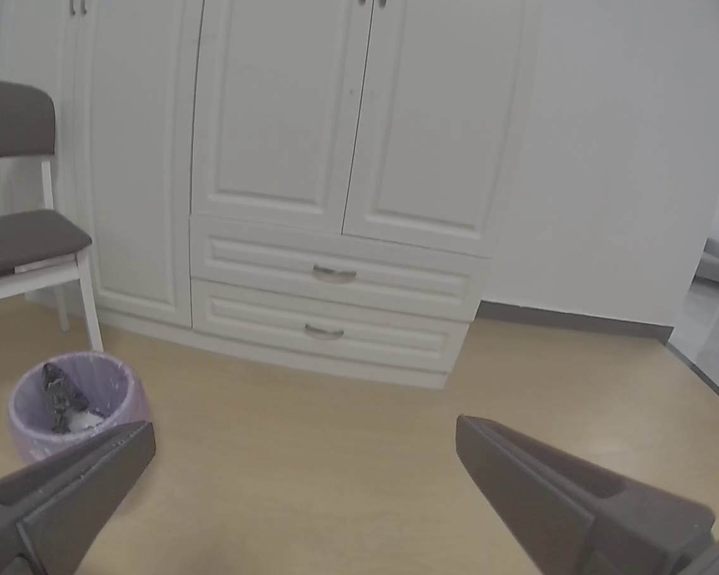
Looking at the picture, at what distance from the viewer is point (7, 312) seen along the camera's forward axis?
2.582ft

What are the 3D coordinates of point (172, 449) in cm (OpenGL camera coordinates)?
(-40.7, -37.8, -62.7)

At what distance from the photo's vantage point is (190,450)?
639 millimetres

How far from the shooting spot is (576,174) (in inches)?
50.00

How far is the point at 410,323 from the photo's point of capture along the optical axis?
911mm

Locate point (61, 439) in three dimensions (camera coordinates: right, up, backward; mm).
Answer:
(-420, -236, -333)

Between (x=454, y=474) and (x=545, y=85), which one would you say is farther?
(x=545, y=85)

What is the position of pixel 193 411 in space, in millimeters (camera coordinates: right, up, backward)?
(-410, -324, -741)

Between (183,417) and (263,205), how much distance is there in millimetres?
571

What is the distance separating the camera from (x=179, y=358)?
0.898 metres

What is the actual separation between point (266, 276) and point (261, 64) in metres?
0.528

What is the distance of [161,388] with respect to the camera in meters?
0.776

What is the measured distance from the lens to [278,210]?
773mm

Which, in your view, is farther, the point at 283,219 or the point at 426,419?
the point at 426,419

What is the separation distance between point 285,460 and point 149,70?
1.005m

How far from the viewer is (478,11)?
0.587 m

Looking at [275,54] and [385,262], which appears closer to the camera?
[275,54]

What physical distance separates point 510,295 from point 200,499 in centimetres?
143.9

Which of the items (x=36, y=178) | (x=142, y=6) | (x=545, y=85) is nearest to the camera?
(x=142, y=6)

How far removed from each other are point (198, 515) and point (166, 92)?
0.952 metres

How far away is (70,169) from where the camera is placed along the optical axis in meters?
0.686

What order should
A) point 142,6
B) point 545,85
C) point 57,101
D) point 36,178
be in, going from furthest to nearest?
1. point 545,85
2. point 36,178
3. point 57,101
4. point 142,6

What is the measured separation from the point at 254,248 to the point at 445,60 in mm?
645
